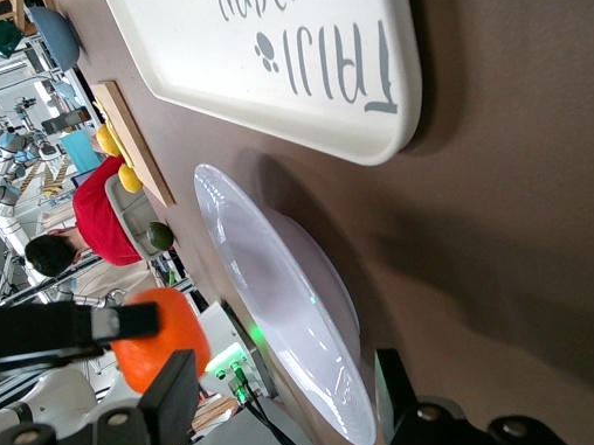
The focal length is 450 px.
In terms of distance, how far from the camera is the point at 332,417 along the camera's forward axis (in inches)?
13.14

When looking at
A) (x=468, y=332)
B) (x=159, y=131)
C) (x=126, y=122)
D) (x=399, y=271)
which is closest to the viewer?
(x=468, y=332)

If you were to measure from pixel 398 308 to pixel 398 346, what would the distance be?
3.5 cm

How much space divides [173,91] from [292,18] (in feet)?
0.792

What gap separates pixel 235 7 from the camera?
0.215 m

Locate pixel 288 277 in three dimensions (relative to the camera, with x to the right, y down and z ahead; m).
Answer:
(-0.007, 0.043, 0.362)

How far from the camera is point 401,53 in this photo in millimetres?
123

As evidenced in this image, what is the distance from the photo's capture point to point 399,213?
0.186 metres

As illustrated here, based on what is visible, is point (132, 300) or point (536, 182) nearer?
point (536, 182)

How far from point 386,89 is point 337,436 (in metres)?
0.523

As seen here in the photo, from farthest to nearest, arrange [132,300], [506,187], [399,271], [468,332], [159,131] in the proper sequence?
[159,131]
[132,300]
[399,271]
[468,332]
[506,187]

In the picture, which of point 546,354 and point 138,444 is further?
point 546,354

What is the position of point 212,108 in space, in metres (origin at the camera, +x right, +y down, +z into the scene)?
(-0.056, -0.076, 0.298)

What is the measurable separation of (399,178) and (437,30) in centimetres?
6.3

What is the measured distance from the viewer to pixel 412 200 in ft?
0.568

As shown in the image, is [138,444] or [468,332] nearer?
[138,444]

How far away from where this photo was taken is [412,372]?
0.844ft

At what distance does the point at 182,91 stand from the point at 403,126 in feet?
0.907

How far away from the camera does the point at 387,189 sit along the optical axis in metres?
0.185

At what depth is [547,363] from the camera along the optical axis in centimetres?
15.1

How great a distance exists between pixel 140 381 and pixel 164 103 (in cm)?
29.3

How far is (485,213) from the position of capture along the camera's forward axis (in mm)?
140

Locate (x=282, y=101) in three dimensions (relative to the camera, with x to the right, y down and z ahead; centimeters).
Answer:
(-0.7, -6.0, 22.1)
